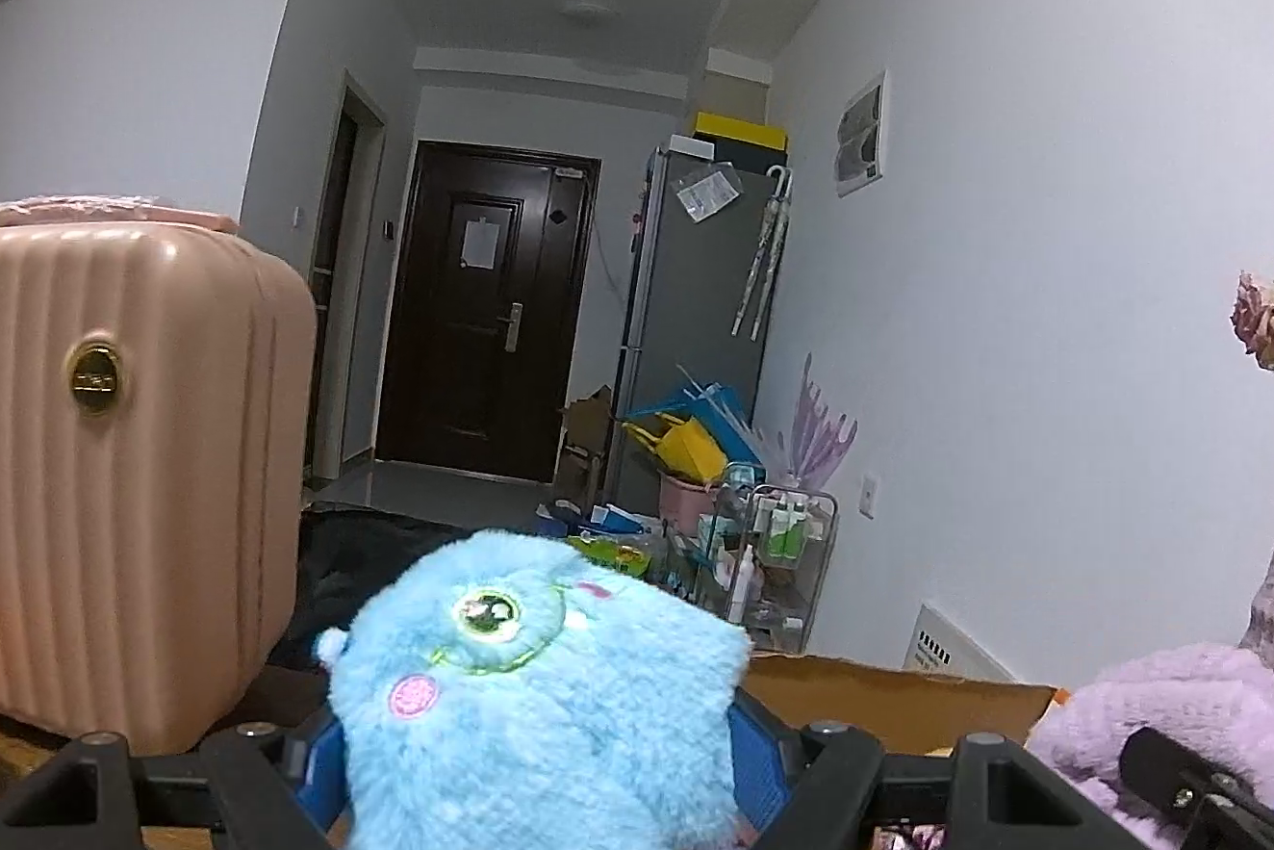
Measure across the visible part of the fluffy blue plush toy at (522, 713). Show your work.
Physical size: about 7.1 cm
Endpoints: (337, 721), (731, 705)
Size in the image = sqrt((731 - 337)^2 + (721 - 705)^2) = 394 px
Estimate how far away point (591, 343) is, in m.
4.491
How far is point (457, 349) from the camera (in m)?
4.504
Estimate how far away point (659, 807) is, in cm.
11.4
